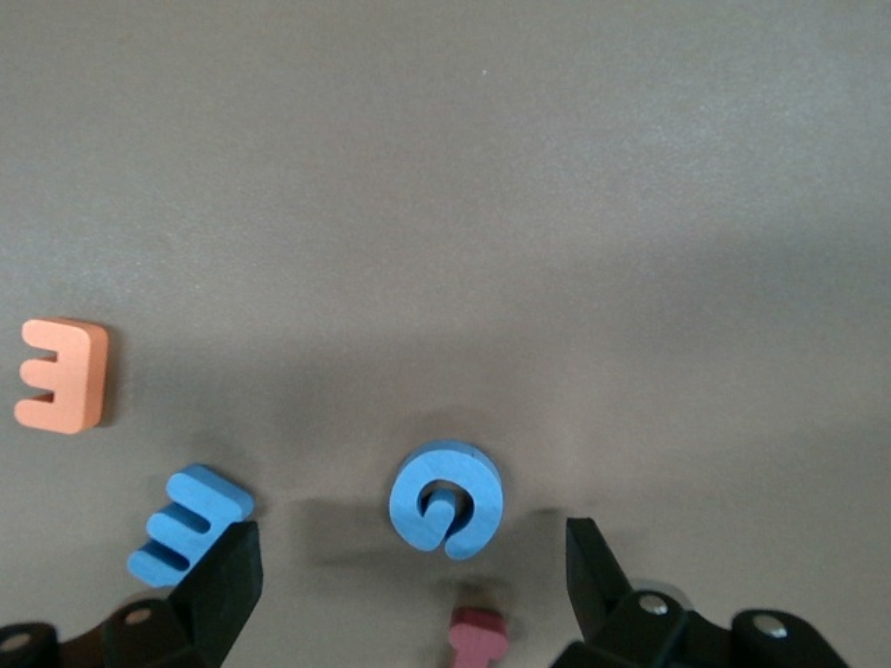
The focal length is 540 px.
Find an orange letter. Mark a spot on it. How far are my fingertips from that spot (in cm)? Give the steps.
Where the fingertips would meet: at (413, 532), depth ≈ 16.4 cm
Orange letter: at (73, 375), depth ≈ 15.0 cm
Forward = object depth - fingertip depth = 15.0 - 16.4 = -1.4 cm
Right of the fingertips ≈ -9.5 cm
Down from the fingertips ≈ -4.9 cm
Straight-line distance = √(forward² + right² + down²) = √((-1.4)² + (-9.5)² + (-4.9)²) = 10.8 cm
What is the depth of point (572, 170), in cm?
14.5
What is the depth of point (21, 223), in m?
0.155
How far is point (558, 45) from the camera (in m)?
0.142
